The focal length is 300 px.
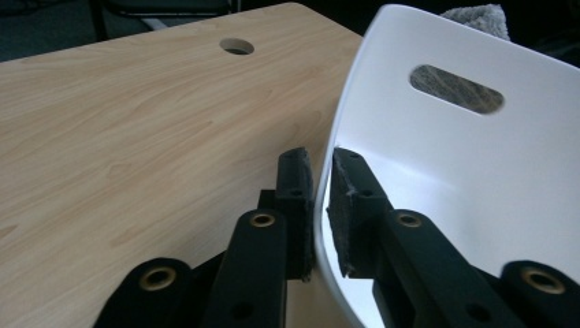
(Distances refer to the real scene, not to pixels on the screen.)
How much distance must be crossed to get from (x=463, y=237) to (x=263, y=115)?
23.0 centimetres

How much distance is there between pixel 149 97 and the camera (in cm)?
31.5

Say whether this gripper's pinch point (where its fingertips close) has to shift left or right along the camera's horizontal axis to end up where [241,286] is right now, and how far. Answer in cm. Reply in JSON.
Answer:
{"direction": "left", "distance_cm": 1.8}

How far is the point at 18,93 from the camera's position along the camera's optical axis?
27.8cm

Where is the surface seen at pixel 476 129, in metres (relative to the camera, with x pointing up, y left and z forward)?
(0.031, -0.161, 0.255)

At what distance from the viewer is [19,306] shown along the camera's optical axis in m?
0.171

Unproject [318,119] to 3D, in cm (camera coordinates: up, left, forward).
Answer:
(5.4, -3.3, 35.5)

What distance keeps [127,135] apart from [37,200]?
3.38 inches

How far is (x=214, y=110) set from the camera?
1.066 feet

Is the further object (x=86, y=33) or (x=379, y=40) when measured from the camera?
(x=86, y=33)

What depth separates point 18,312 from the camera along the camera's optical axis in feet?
0.556

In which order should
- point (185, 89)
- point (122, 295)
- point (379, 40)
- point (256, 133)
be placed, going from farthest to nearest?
1. point (185, 89)
2. point (256, 133)
3. point (379, 40)
4. point (122, 295)

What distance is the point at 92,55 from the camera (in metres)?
0.343

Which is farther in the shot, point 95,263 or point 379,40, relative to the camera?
point 379,40

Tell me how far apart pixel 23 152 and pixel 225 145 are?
0.161m

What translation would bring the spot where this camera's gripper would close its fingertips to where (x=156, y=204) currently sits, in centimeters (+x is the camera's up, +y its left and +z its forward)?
(-2.4, 11.5, 12.0)

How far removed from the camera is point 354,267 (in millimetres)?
79

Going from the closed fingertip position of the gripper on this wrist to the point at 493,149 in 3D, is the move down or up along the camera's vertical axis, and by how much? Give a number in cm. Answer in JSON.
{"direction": "up", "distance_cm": 2.0}

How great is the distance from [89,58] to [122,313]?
1.249 ft

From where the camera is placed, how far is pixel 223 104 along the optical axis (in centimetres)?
33.5

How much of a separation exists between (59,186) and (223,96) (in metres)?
0.183

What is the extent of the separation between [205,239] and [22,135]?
183 mm

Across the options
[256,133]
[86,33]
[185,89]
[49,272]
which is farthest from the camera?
[86,33]

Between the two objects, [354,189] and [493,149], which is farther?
[493,149]

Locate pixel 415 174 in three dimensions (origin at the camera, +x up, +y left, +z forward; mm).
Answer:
(-9, -119, 282)

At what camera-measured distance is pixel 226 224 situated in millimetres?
235

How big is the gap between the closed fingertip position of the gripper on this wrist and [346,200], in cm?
3.4
